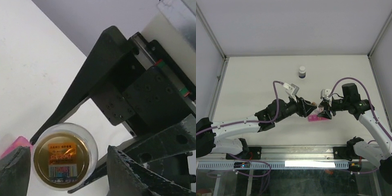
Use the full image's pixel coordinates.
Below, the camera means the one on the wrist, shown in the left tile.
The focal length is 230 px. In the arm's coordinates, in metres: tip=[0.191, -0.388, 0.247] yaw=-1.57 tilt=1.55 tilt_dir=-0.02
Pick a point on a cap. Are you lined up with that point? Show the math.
Cap: at (64, 157)
Where the gripper would land if it went straight down: (68, 150)
Error right in the image ≈ -0.001 m
Error up in the image ≈ -0.003 m
Image right, in the arm's axes = (cos(yaw), sin(yaw)) = (cos(-1.57), sin(-1.57)) = (0.001, -1.000)
Image up, in the arm's axes = (-sin(yaw), cos(yaw)) = (1.000, 0.001)
Move = error right · image right + error up · image up = -0.001 · (0.001, -1.000) + (-0.003) · (1.000, 0.001) = (-0.003, 0.001) m
Goal = tip + move = (0.191, -0.388) + (-0.003, 0.001) = (0.188, -0.387) m
Length of the move = √((-0.003)² + 0.001²) = 0.003 m
Lined up (within 0.02 m)? 0.003 < 0.02, so yes
